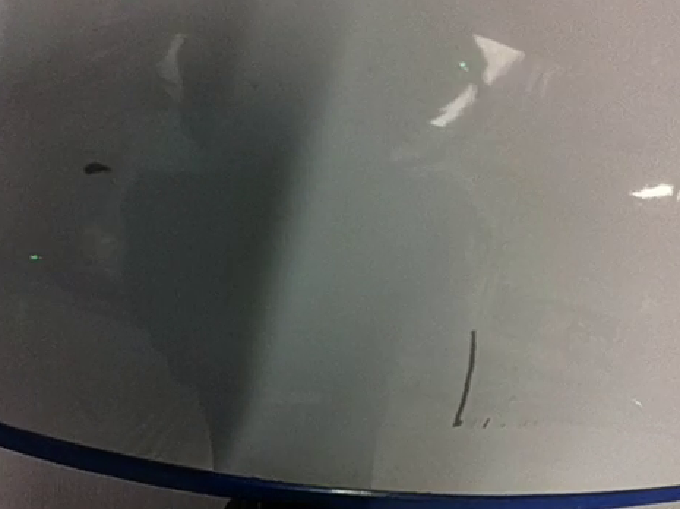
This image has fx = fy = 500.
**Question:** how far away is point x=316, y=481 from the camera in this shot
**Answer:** 9.7 cm

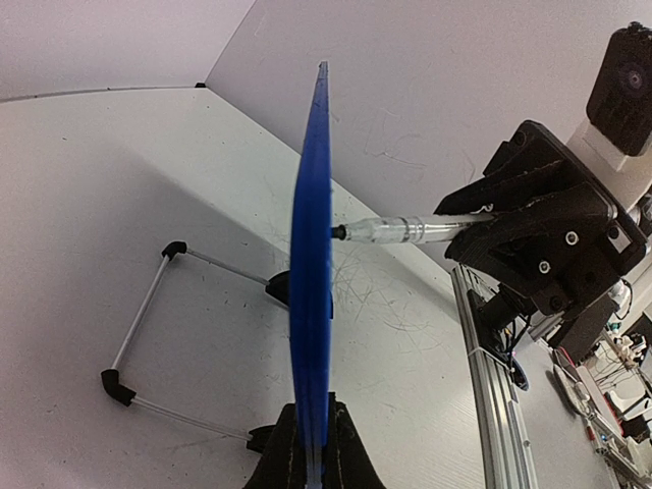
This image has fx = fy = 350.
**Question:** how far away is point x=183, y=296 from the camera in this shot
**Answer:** 26.9 cm

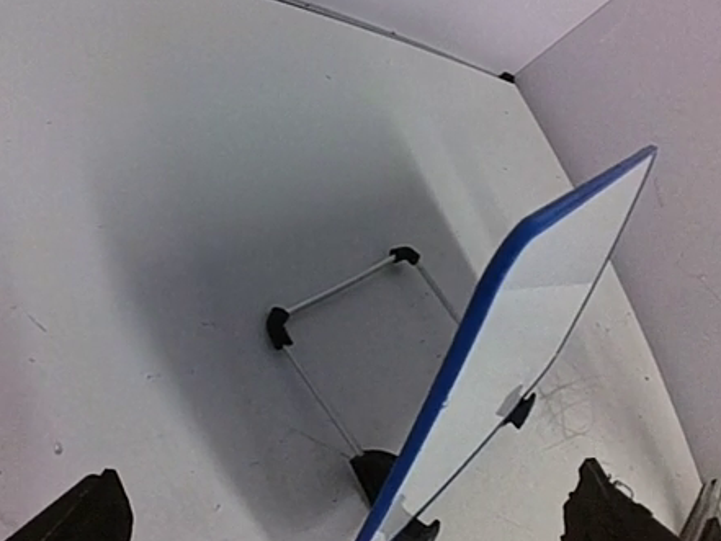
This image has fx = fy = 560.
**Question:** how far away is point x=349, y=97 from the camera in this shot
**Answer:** 50.7 cm

